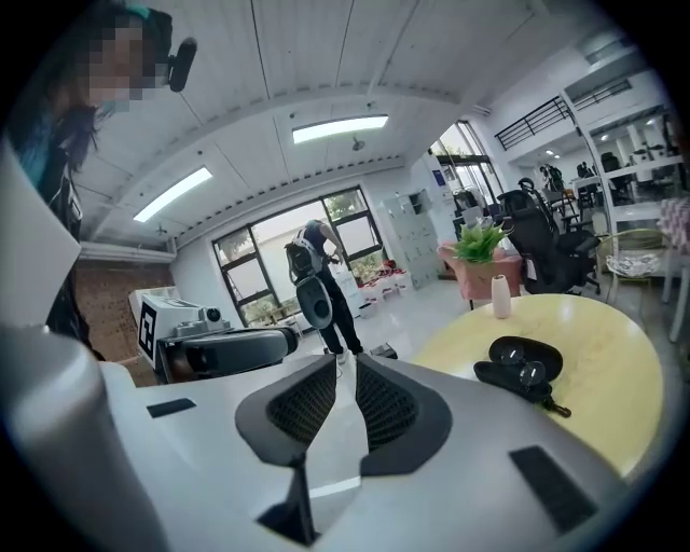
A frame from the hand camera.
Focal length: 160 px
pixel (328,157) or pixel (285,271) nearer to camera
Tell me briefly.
Of pixel (328,157) and pixel (285,271), the camera is closer to pixel (328,157).

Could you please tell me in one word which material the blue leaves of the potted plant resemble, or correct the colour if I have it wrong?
Green

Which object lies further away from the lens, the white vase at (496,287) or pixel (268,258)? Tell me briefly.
Comparing pixel (268,258) and the white vase at (496,287), the more distant object is pixel (268,258).

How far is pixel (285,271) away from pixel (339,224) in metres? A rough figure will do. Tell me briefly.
From pixel (285,271) to pixel (339,224) it is 1.5 m.

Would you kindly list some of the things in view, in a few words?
Table, plant, vase, glasses, office chair, person, windows

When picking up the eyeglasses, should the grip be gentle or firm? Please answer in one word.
Gentle

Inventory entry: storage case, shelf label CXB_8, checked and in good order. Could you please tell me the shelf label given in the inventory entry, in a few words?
CXB_8

